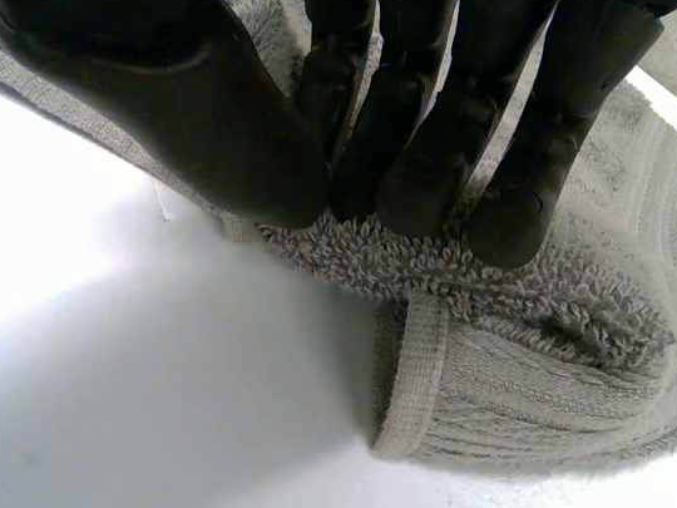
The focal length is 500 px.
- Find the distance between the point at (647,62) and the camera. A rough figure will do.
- About 561 mm.
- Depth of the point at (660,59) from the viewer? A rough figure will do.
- About 551 mm.
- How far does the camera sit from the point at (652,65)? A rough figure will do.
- About 558 mm.
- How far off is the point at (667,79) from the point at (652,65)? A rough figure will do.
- About 23 mm.
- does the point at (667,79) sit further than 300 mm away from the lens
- Yes.
